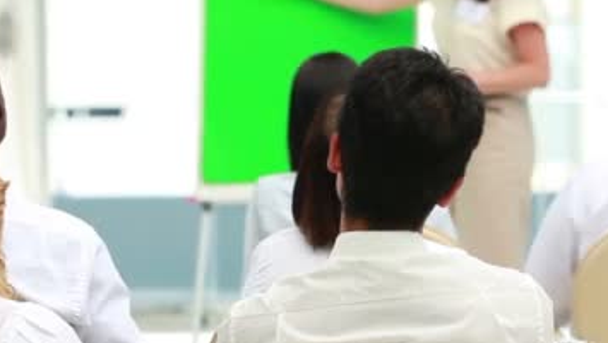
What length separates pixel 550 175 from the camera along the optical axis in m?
10.3

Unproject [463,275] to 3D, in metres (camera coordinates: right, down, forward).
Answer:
(0.20, 0.13, 3.25)

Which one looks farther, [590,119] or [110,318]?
[590,119]

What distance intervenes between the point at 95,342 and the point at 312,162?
0.49 metres

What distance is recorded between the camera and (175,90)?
33.2ft

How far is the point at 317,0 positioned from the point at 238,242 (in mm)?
2346

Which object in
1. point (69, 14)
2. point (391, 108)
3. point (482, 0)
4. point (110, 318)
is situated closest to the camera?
point (391, 108)

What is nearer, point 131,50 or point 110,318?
point 110,318

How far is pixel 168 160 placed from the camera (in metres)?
10.2

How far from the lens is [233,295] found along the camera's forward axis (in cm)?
1050

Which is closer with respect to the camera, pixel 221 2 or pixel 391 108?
pixel 391 108

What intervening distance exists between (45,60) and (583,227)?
4.61 m

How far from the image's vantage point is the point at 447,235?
16.8 ft

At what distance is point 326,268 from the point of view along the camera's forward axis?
3.26 meters

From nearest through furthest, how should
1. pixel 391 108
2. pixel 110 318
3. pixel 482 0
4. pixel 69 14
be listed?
pixel 391 108
pixel 110 318
pixel 482 0
pixel 69 14

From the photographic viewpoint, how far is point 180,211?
33.9 feet

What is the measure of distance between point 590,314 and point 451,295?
225 cm

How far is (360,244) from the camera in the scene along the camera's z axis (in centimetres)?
324

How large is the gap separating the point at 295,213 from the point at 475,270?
3.96ft

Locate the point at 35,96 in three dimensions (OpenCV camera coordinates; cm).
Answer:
(-102, -28, 998)

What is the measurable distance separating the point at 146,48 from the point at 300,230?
18.7 ft

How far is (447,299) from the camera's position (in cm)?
321

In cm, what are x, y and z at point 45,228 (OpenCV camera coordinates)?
(-41, 9, 417)
